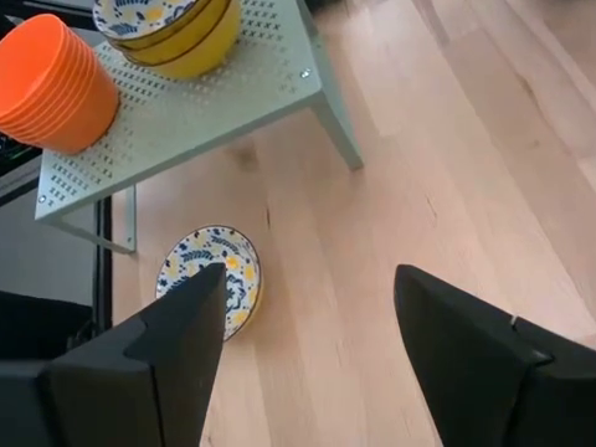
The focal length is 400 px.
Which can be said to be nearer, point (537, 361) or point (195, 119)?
point (537, 361)

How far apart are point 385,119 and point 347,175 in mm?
77

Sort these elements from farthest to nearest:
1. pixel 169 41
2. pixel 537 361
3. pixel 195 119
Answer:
pixel 195 119 > pixel 169 41 > pixel 537 361

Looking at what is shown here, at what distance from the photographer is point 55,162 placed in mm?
423

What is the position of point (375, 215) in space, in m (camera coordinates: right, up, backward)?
(0.078, 0.008, -0.413)

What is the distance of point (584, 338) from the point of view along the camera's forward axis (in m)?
0.312

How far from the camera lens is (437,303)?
8.5 centimetres

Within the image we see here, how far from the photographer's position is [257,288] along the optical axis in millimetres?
410

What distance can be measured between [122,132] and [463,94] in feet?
1.170

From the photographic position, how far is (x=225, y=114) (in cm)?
35.0

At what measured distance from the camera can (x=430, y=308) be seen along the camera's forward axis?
8.8 cm

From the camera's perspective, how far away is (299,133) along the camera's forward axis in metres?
0.489

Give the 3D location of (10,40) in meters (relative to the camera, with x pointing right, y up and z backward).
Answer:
(-0.282, 0.180, -0.372)

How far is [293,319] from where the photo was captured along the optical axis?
1.322 feet

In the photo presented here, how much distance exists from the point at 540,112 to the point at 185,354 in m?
0.427

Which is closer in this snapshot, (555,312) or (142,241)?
(555,312)

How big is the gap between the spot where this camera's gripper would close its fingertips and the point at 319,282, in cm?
30.1

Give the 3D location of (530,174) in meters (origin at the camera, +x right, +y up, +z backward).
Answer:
(0.210, 0.045, -0.372)

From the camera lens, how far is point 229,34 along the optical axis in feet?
1.115

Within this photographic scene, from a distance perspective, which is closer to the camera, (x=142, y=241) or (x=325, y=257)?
(x=325, y=257)

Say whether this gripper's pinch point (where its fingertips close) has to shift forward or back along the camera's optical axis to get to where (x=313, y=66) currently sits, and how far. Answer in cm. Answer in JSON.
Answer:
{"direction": "forward", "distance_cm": 22.4}

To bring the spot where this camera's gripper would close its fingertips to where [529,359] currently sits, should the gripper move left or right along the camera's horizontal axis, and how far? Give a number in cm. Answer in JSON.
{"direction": "right", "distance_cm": 3.0}

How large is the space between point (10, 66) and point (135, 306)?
28.9 centimetres

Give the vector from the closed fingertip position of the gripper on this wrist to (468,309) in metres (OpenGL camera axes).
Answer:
(0.028, 0.002, 0.031)

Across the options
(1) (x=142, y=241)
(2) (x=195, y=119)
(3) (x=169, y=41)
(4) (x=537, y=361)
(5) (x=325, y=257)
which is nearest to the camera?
(4) (x=537, y=361)

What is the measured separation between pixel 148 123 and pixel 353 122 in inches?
8.92

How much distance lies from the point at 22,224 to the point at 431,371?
225.1 centimetres
